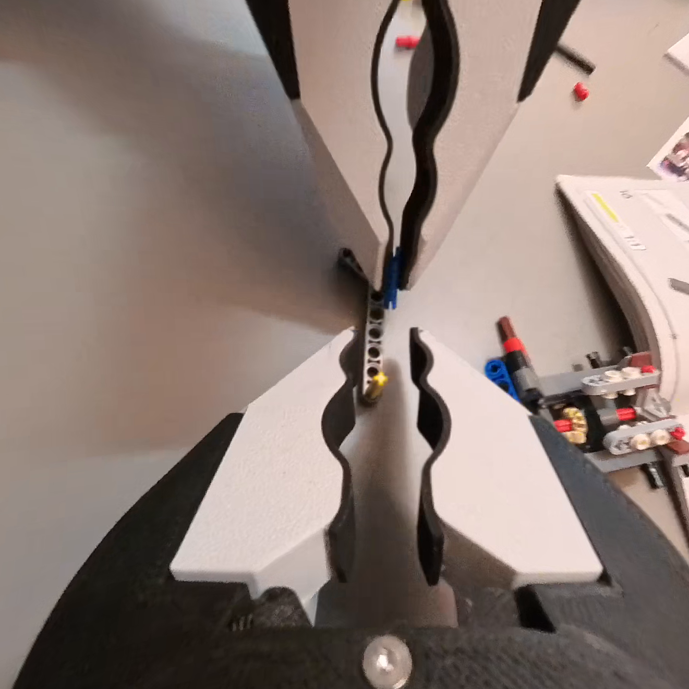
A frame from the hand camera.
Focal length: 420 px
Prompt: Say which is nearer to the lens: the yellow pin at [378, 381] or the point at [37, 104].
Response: The yellow pin at [378, 381]

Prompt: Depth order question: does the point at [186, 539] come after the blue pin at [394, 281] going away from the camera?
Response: No

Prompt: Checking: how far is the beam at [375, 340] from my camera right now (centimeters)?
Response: 16.4 centimeters

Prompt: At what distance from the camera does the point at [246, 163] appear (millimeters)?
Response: 197 millimeters

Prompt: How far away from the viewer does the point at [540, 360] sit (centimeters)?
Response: 17.4 centimeters

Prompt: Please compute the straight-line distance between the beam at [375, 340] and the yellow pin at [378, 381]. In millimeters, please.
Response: 21 millimeters

